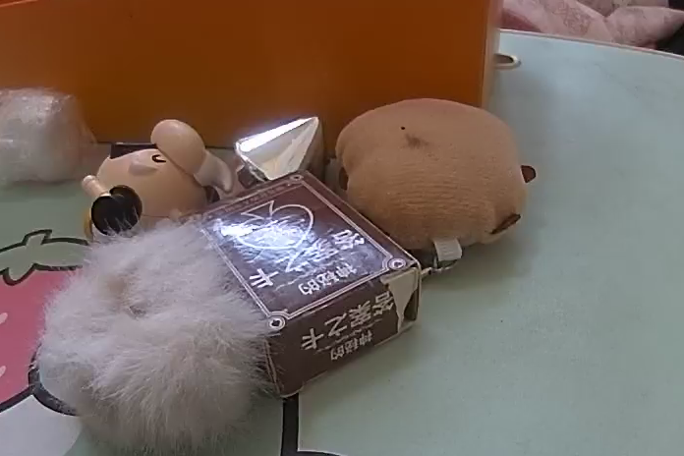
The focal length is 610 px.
range to the dark card box near (315,275) ... 13.2 centimetres
the brown plush near (429,166) grasp width ... 4.9 centimetres
less depth (the white fluffy scrunchie near (150,353) vs the brown plush near (429,166)) ... the white fluffy scrunchie
the small cartoon figurine near (150,185) distance from lens ... 14.9 centimetres
